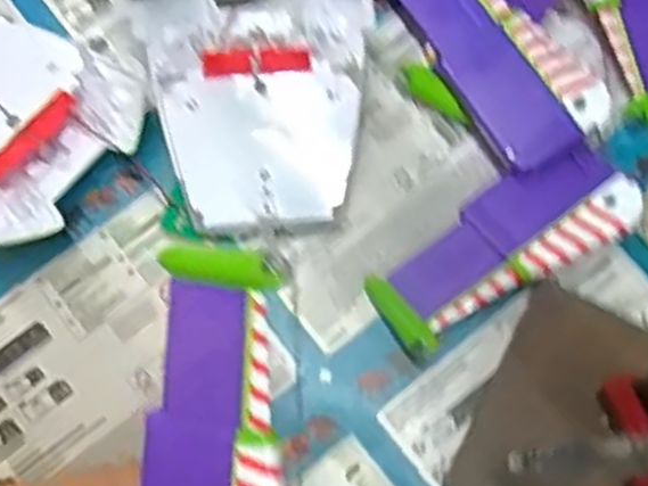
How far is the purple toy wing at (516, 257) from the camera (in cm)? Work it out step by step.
Endpoints: (382, 320), (625, 174)
True size ≈ 12.5 cm
Size in pixels = √((625 − 382)² + (320 − 174)²) = 283 px
Focal length ≈ 870 px
Depth = focal length × true size / size in pixels = 870 × 12.5 / 283 = 38.4 cm
